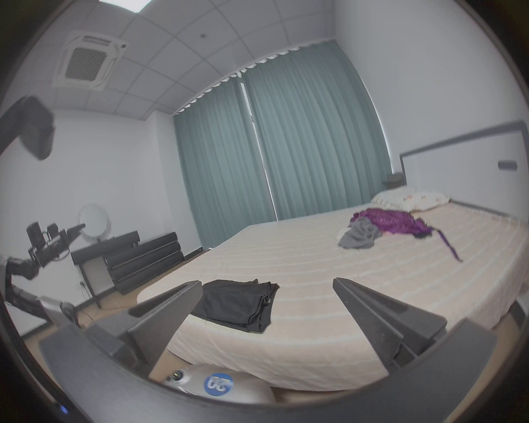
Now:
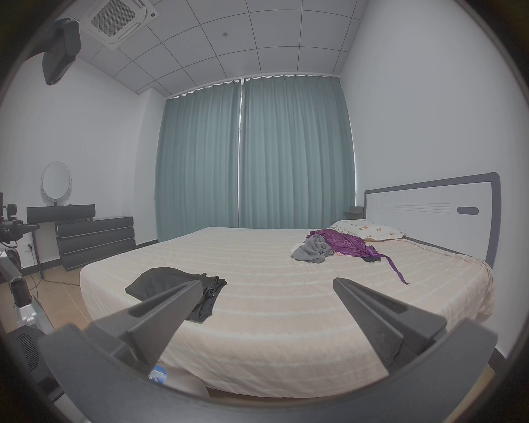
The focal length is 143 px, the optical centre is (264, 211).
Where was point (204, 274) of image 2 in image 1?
[256, 281]
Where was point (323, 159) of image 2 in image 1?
[347, 129]
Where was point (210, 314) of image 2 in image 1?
[269, 323]
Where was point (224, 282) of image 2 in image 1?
[277, 287]
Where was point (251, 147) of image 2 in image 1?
[270, 136]
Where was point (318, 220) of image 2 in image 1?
[357, 195]
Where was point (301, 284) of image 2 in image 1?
[354, 276]
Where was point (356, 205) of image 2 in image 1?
[393, 172]
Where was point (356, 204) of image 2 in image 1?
[393, 171]
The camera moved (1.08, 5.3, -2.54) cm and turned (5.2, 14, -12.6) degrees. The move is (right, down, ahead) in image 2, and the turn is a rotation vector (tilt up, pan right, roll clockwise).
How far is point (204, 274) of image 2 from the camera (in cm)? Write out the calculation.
Match in image 1: (256, 281)
Lens distortion: too large to triangulate
Estimated depth ≈ 52.7 cm
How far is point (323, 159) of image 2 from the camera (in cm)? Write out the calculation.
Match in image 1: (347, 129)
Lens distortion: too large to triangulate
Estimated depth ≈ 184.6 cm
